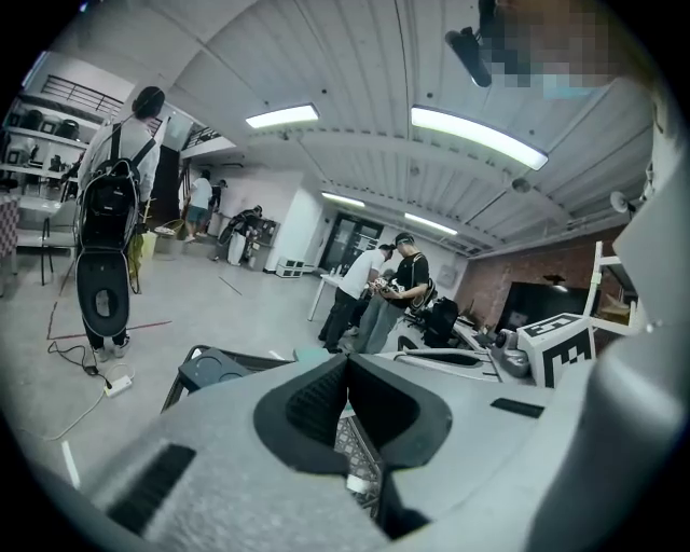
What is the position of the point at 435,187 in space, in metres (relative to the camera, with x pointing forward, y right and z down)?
(2.522, 1.623, -1.581)

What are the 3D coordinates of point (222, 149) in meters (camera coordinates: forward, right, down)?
(3.027, -3.219, -3.290)

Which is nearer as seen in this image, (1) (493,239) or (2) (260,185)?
(1) (493,239)

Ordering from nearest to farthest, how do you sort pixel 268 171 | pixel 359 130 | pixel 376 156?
pixel 359 130, pixel 376 156, pixel 268 171

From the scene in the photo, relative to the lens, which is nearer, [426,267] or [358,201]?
[426,267]

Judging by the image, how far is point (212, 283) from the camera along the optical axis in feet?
7.320

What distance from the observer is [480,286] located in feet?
10.706

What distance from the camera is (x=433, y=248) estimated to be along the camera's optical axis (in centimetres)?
434.8

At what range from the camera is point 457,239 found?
3861mm

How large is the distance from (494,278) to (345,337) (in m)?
3.369

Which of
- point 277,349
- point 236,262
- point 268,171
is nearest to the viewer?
point 277,349

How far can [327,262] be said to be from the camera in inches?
189.74

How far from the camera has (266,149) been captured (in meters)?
3.005

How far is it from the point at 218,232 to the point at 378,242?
4765 millimetres

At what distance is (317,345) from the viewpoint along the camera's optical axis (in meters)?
1.922

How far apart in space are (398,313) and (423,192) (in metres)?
2.589

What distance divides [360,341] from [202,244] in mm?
3842

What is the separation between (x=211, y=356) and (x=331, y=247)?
451.1 cm

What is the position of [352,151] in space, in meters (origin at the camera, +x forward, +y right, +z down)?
(2.452, 0.118, -2.153)

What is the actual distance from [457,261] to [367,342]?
3924 millimetres

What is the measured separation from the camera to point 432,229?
157.13 inches

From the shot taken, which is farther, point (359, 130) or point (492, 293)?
point (492, 293)

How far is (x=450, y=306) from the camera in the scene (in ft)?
8.070
